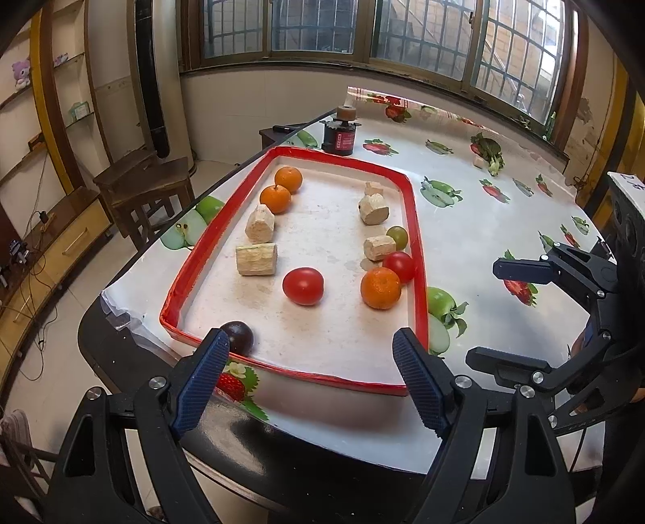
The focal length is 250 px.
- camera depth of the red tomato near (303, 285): 19.7 cm
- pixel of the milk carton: not found
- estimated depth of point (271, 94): 135.1 cm
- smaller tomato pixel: (399, 266)
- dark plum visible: Y
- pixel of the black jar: (339, 139)
